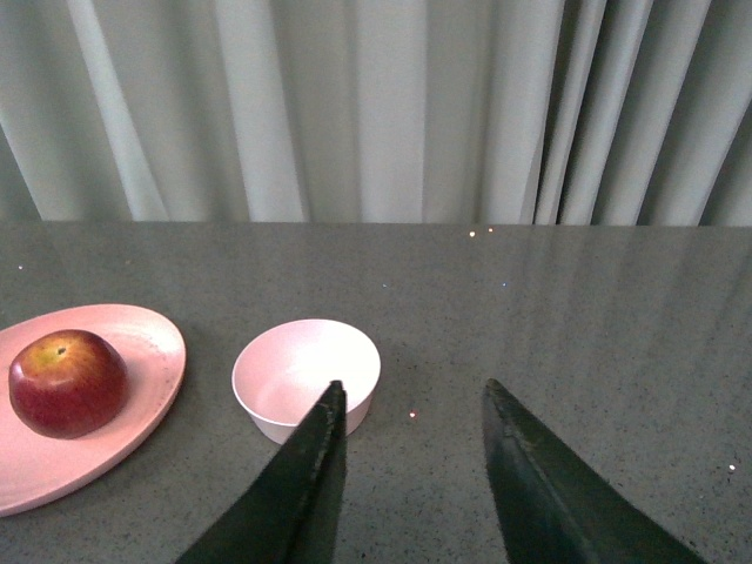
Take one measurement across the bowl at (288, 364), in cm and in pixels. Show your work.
Physical size ≈ 12.1 cm
Opposite edges: (233, 389), (379, 369)
Size in pixels = √((379 − 233)² + (389 − 369)²) = 147 px
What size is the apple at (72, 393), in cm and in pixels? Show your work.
Physical size ≈ 8.5 cm
Opposite edges: (44, 336), (91, 430)
Size in pixels = √((91 − 44)² + (430 − 336)²) = 105 px
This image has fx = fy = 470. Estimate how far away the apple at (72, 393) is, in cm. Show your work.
Distance from the camera = focal length × physical size / size in pixels = 470 × 8.5 / 105 = 38.0 cm
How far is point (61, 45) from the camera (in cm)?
62.5
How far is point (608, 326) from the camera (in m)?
0.504
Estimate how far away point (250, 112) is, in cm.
63.5
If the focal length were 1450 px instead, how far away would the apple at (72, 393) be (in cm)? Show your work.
Distance from the camera = focal length × physical size / size in pixels = 1450 × 8.5 / 105 = 117.4 cm
